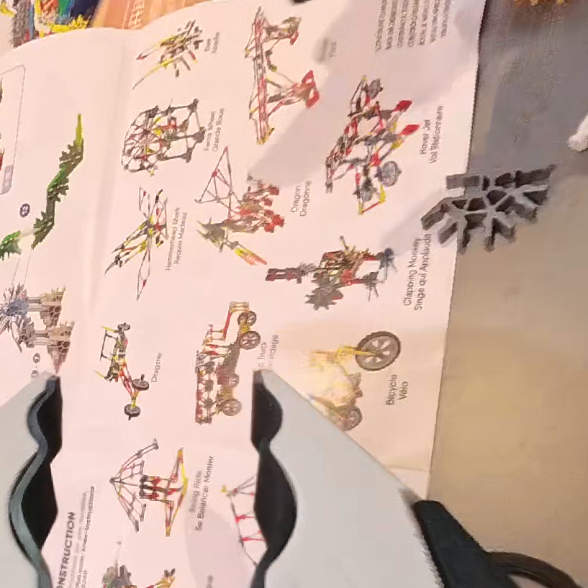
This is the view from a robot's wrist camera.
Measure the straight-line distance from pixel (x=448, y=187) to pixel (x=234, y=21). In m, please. 0.120 m
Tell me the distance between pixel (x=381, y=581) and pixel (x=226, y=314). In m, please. 0.161 m
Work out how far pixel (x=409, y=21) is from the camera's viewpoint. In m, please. 0.260 m
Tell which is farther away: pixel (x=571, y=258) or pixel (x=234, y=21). pixel (x=234, y=21)
